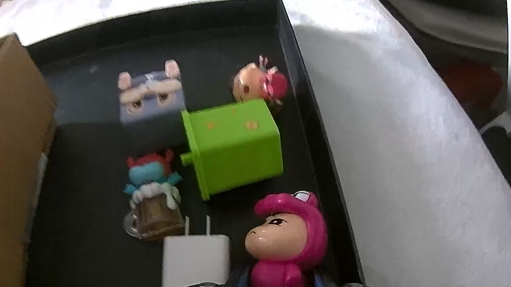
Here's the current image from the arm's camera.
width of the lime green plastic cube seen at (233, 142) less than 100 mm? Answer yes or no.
Yes
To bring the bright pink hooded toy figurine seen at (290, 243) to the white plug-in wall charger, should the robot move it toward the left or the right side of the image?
left
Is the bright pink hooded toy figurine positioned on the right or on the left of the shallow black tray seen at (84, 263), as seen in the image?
right
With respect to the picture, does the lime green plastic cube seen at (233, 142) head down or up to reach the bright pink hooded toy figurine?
down
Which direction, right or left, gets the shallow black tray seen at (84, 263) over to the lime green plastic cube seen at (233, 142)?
right
